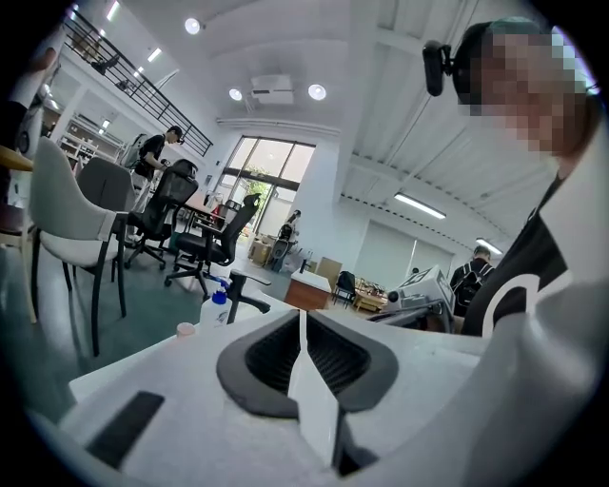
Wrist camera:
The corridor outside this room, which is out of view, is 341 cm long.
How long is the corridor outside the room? The corridor outside the room is 341 cm long.
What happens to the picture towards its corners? The corners go black because of the round, fisheye-style view.
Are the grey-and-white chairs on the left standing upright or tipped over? The chairs on the left are standing upright.
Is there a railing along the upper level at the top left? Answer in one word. Yes
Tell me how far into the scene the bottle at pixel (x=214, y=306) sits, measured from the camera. about 0.25 metres
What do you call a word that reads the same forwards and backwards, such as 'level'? A word that reads the same in both directions is called a palindrome.
